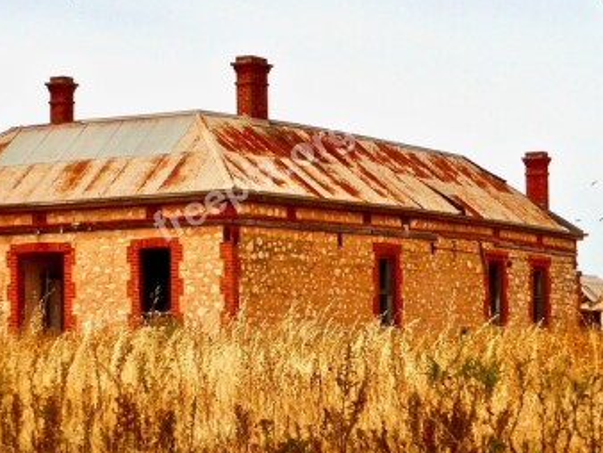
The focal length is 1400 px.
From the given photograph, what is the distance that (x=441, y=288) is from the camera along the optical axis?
26756 mm

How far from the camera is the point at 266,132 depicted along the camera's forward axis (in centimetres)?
2525

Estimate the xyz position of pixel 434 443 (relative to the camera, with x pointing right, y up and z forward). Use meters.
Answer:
(0.49, -0.79, 5.12)

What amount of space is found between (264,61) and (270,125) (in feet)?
4.33

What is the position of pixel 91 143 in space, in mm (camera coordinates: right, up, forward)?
(-3753, 1483, 25058)

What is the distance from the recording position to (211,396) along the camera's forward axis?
309 inches

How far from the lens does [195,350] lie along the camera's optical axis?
11.0 metres

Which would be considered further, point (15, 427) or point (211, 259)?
point (211, 259)

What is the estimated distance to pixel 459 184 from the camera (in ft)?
95.3

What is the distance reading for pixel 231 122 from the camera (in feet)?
81.6

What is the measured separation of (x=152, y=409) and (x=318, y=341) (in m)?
4.55

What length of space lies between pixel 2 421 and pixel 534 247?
24.6m

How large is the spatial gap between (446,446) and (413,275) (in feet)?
68.0

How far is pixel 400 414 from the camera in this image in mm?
7157

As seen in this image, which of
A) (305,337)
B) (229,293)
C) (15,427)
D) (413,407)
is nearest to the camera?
(413,407)

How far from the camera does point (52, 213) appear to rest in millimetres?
23603

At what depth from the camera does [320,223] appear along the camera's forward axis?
2338cm

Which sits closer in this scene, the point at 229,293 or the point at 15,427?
the point at 15,427

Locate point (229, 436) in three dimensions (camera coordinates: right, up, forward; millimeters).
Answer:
(-346, -1004, 6690)

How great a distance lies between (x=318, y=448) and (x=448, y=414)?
2.69 feet

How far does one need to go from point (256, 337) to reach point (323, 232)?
11.7 meters

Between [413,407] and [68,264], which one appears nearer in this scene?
[413,407]

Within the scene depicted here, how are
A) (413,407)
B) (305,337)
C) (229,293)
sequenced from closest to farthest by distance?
(413,407)
(305,337)
(229,293)
